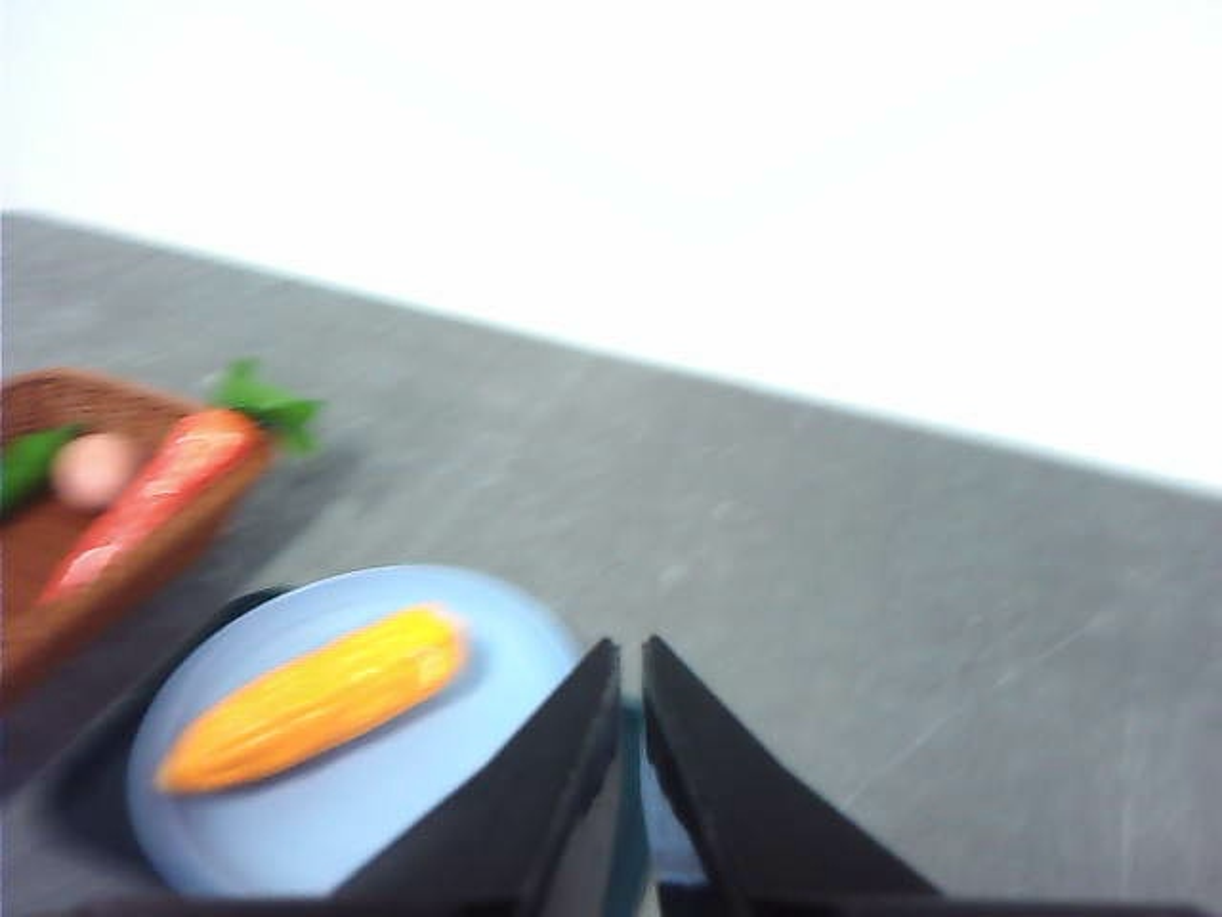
Ignore everything else; how wide is the corn?

4.4 cm

distance camera the plate

38.6 cm

